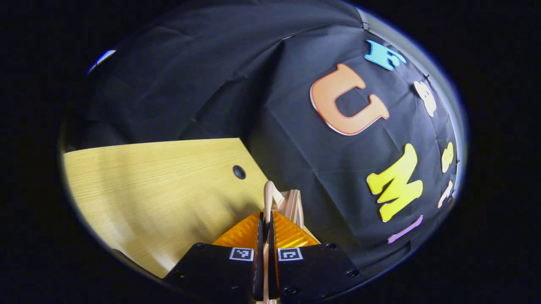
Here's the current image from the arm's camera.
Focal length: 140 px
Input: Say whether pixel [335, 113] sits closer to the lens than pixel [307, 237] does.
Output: no
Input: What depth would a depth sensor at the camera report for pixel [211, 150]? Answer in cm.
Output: Roughly 37.9 cm.
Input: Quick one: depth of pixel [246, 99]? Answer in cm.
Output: It's 47.7 cm away.
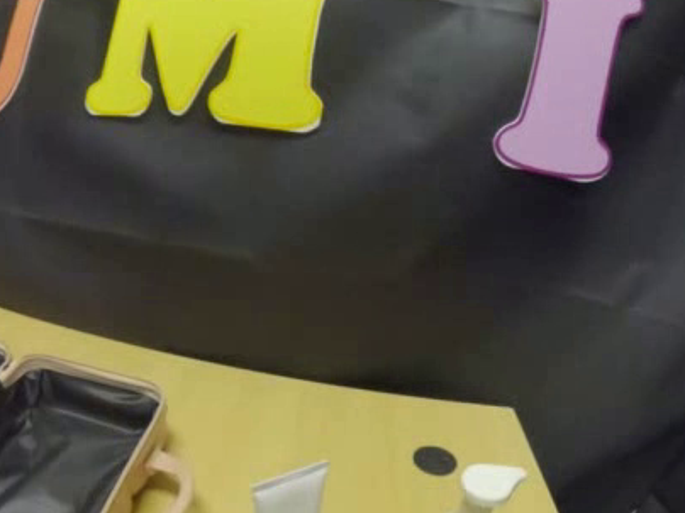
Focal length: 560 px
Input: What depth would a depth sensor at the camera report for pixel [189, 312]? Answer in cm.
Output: Roughly 77.7 cm.
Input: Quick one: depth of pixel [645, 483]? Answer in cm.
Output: It's 83.7 cm away.
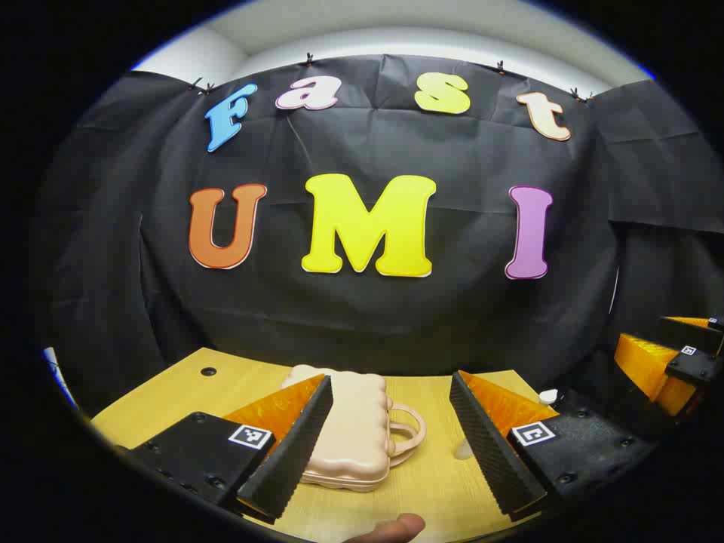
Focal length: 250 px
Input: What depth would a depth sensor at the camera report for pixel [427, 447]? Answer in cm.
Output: Roughly 32.8 cm.
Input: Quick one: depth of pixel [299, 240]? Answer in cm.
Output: It's 60.9 cm away.
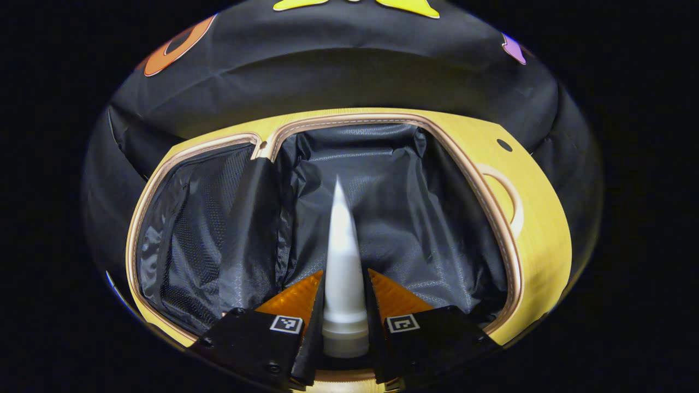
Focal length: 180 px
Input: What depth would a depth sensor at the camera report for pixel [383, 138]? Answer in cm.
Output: Roughly 23.6 cm.
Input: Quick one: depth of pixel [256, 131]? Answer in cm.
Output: It's 31.6 cm away.
